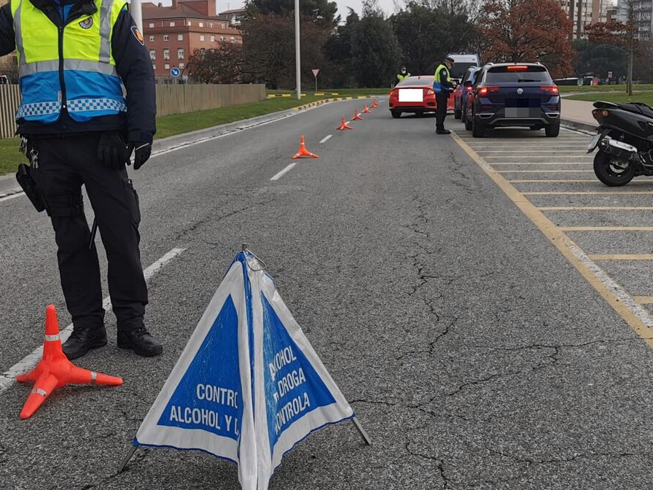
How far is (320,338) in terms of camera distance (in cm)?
495

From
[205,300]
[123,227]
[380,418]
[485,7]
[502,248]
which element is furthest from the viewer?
[485,7]

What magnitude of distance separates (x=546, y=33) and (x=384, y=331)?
204 ft

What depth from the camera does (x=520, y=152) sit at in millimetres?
16431

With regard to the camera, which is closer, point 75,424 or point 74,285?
point 75,424

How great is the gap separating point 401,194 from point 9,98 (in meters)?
12.5

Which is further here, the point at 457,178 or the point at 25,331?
the point at 457,178

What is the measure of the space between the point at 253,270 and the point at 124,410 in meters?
1.33

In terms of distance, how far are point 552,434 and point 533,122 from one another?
1625 centimetres

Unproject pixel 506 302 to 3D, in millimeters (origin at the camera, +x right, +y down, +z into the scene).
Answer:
(1206, 384, 5678)

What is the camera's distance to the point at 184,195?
11212 millimetres

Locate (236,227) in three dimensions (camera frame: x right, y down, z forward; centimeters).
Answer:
(-92, -18, 865)

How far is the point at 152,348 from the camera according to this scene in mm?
4686

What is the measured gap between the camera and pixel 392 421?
3.76 metres

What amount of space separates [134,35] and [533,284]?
3.29 meters

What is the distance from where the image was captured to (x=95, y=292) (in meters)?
4.83

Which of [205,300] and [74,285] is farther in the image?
[205,300]

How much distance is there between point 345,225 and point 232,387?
564 centimetres

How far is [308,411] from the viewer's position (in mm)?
3341

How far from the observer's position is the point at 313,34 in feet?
257

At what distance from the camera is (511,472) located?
3.26m

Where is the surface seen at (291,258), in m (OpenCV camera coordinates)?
(-0.30, 0.11, 7.12)

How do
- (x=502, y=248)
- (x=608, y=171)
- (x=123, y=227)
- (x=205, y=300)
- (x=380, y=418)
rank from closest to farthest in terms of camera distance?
(x=380, y=418) → (x=123, y=227) → (x=205, y=300) → (x=502, y=248) → (x=608, y=171)
